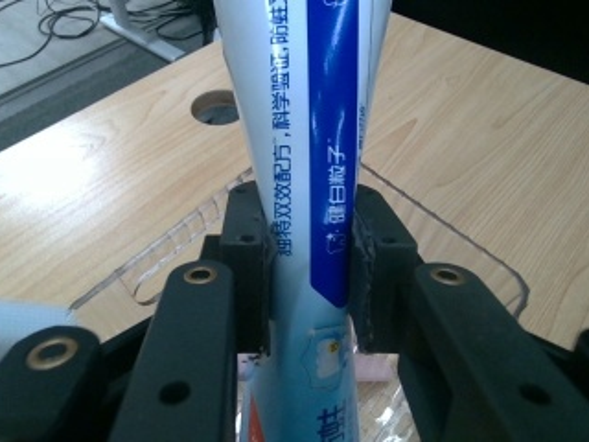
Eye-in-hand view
At what distance from the camera does the point at (328, 387) appear? Roughly is fine. About 94 millimeters.
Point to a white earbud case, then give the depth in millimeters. I can't find the white earbud case in this picture.
Find a tube. Give the pixel, then the depth in millimeters. (319, 185), 86 millimeters
